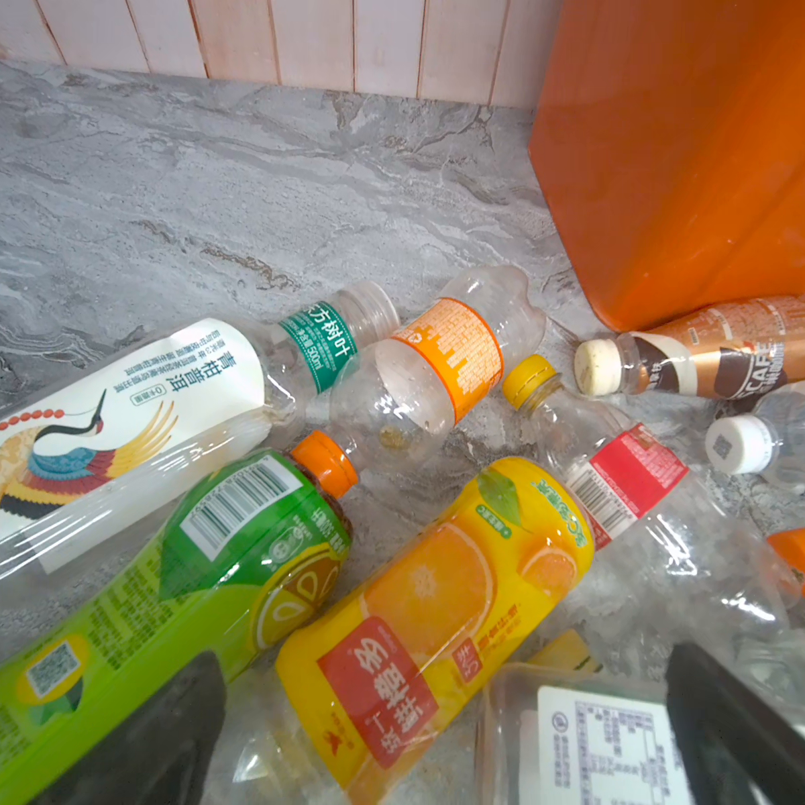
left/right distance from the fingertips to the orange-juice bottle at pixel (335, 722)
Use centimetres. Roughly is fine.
Probably 3 cm to the left.
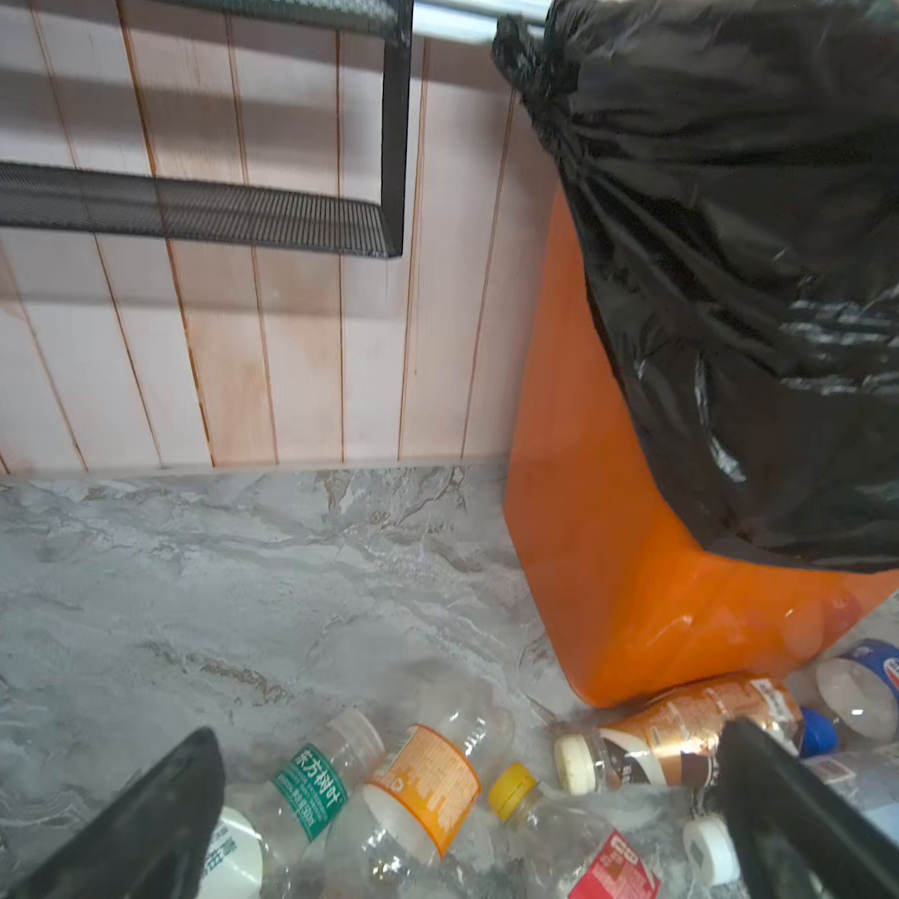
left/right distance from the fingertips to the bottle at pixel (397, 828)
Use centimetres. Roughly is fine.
Probably 4 cm to the left.
